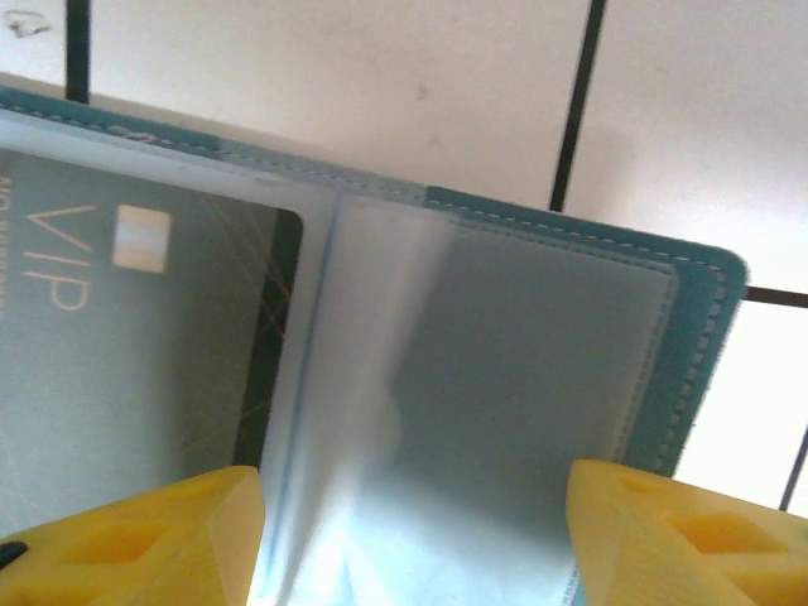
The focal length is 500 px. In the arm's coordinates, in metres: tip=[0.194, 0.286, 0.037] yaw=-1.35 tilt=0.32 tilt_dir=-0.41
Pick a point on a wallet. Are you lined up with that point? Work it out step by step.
Wallet: pixel (410, 347)
Spot straight below the gripper: (404, 465)
Gap right in the image ≈ 0.001 m
Gap up in the image ≈ 0.024 m
Image right, in the arm's axes = (cos(yaw), sin(yaw)) = (cos(-1.35), sin(-1.35)) = (0.219, -0.976)
Image up, in the arm's axes = (-sin(yaw), cos(yaw)) = (0.976, 0.219)
Move = gap right * image right + gap up * image up = 0.001 * (0.219, -0.976) + 0.024 * (0.976, 0.219) = (0.024, 0.004) m
Goal = tip + move = (0.194, 0.286) + (0.024, 0.004) = (0.218, 0.290) m
Distance to move = sqrt(0.024^2 + 0.004^2) = 0.024 m
Lined up (within 0.02 m)? 0.024 >= 0.02, so no
